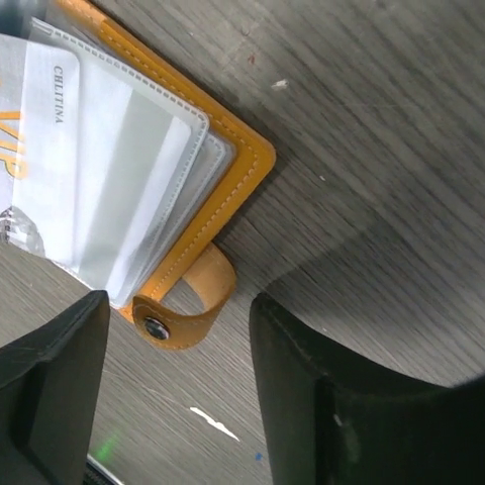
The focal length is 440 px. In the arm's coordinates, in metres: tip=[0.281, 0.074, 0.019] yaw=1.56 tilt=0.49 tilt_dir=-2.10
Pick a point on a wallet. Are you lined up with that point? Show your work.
Wallet: pixel (194, 263)
Going straight down, the gripper lands at: (176, 300)
Offset right in the picture ≈ 0.002 m
Offset up in the picture ≈ 0.010 m
Picture right, in the arm's axes = (cos(yaw), sin(yaw)) = (cos(1.56), sin(1.56)) = (0.011, 1.000)
Picture up, in the arm's axes = (-sin(yaw), cos(yaw)) = (-1.000, 0.011)
Move = offset right × picture right + offset up × picture up = 0.002 × (0.011, 1.000) + 0.010 × (-1.000, 0.011) = (-0.010, 0.002) m
Goal = tip + move = (0.281, 0.074) + (-0.010, 0.002) = (0.271, 0.076) m
Distance to move = √((-0.010)² + 0.002²) = 0.010 m
Lined up (within 0.02 m)? 0.010 < 0.02, so yes
